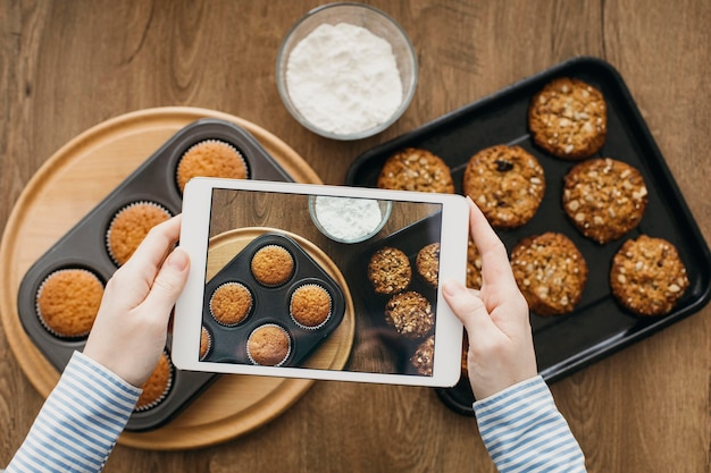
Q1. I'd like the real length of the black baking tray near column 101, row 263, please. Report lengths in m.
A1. roughly 0.244 meters

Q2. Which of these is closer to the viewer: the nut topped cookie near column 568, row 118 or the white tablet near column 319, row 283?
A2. the white tablet

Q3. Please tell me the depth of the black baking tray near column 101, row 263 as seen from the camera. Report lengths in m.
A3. roughly 0.835 meters

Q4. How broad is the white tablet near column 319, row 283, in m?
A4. roughly 0.138 meters

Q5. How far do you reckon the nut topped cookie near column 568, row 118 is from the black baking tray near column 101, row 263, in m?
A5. roughly 0.421 meters

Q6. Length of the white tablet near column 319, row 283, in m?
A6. roughly 0.197 meters

